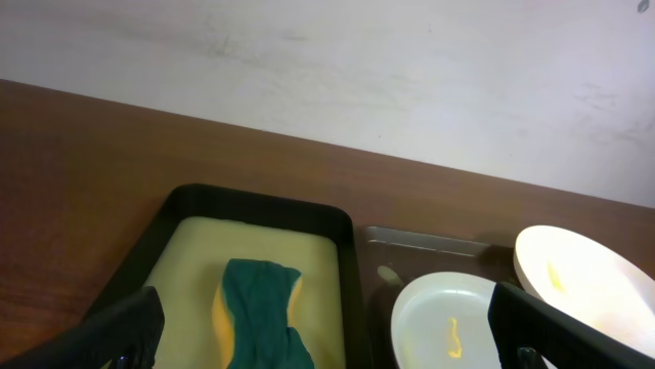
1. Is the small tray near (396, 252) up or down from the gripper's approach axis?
Down
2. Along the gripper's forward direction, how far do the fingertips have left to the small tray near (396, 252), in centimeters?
24.9 centimeters
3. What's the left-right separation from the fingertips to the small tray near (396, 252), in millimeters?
Right: 81 millimeters
